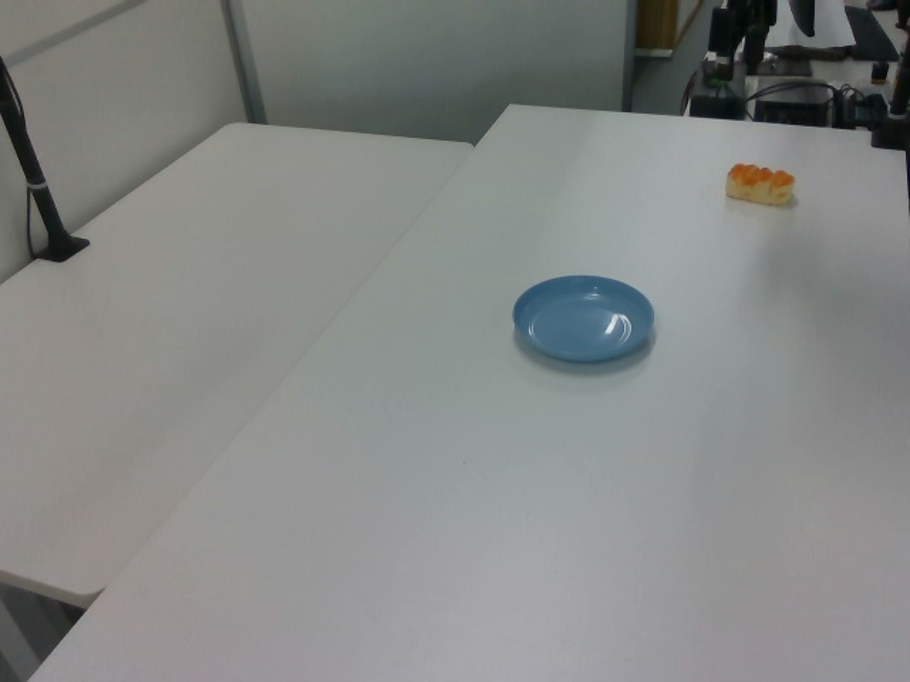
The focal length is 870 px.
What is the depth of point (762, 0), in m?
1.208
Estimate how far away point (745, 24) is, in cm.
118.1
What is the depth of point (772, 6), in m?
1.234
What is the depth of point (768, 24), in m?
1.253
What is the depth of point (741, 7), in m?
1.169
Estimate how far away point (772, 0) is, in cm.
122.8
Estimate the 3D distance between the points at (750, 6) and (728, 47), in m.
0.067
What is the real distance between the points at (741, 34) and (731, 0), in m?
0.047
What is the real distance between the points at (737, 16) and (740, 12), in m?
0.006
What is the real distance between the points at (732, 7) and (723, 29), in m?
0.034
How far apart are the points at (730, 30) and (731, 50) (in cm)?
3.1
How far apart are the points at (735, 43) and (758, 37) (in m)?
0.090
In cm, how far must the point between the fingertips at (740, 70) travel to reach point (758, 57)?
4.4
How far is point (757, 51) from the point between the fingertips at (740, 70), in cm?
4.5
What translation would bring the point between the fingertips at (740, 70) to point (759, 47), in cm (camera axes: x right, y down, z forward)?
3.2, -3.6, 0.8
